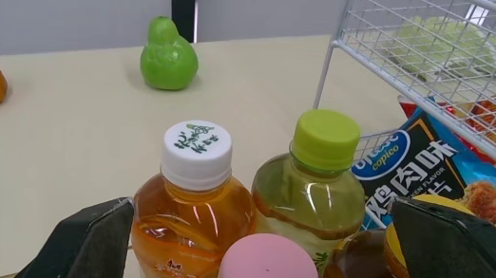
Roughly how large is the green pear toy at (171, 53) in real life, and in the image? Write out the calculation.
Physical size ≈ 7.4 cm
Opposite edges: (161, 88), (178, 32)
Size in the image = √((178 - 161)² + (88 - 32)²) = 59 px
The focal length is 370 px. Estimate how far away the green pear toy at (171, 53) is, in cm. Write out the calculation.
Distance from the camera = focal length × physical size / size in the image = 370 × 7.4 / 59 = 46.4 cm
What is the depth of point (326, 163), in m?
0.17
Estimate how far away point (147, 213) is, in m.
0.17
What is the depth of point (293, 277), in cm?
10.9
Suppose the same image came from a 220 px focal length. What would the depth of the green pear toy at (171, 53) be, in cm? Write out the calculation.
Distance from the camera = focal length × physical size / size in the image = 220 × 7.4 / 59 = 27.6 cm
